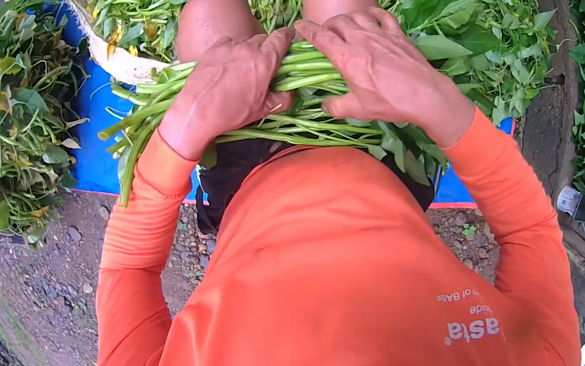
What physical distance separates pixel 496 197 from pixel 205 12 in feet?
1.42

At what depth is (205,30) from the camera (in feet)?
1.02

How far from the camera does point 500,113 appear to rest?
610 millimetres

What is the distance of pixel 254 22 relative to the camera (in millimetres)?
354

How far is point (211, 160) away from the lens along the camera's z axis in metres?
0.39

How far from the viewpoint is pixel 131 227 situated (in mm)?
252

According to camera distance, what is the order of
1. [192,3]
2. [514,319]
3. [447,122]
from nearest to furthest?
[514,319] → [447,122] → [192,3]

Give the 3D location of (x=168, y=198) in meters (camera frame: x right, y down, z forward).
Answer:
(-0.135, 0.017, 0.270)

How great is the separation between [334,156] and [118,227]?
0.27m

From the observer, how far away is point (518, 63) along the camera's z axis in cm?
45.9

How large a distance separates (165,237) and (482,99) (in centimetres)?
44.3

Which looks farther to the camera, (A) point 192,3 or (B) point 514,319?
(A) point 192,3

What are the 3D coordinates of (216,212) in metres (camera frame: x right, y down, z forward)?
(-0.122, 0.047, 0.418)

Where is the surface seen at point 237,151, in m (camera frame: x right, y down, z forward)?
(-0.082, -0.046, 0.393)

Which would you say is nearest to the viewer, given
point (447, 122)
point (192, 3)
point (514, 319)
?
point (514, 319)

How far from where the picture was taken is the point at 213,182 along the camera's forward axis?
41.7 centimetres

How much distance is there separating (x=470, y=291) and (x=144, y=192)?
32.5 centimetres

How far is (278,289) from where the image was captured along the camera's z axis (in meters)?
0.20

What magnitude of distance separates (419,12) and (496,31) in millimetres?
432

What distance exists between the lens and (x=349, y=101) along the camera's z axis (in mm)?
288

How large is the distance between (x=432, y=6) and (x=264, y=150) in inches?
11.97
